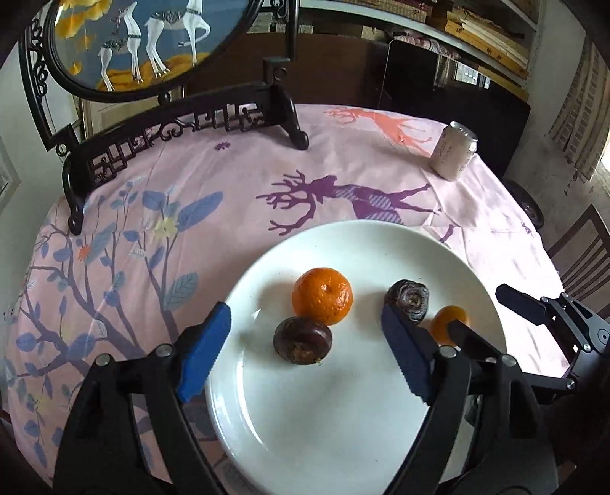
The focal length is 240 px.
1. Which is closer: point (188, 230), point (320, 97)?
Closer: point (188, 230)
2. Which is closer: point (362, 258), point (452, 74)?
Closer: point (362, 258)
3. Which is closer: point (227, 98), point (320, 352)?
Closer: point (320, 352)
